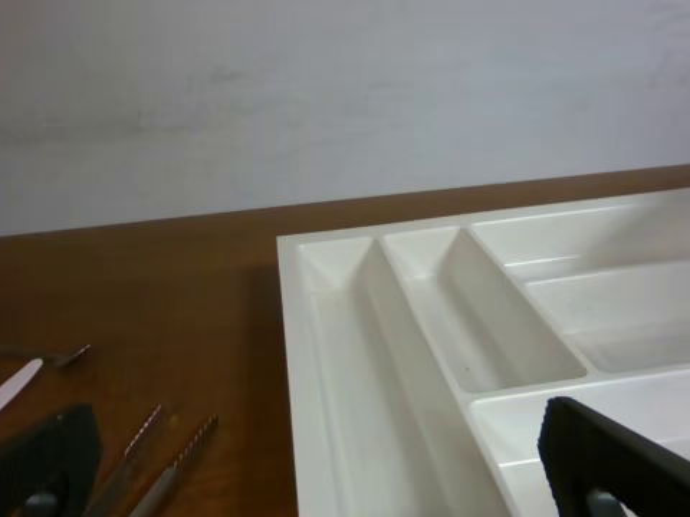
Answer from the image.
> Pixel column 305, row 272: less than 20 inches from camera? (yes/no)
Yes.
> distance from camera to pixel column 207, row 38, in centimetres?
51.9 centimetres.
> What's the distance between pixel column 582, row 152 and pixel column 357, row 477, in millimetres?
565 millimetres.
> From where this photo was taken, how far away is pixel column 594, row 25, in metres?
0.578 metres.
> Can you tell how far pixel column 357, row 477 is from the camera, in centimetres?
27.3 centimetres.
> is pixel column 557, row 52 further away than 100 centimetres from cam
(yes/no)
No.
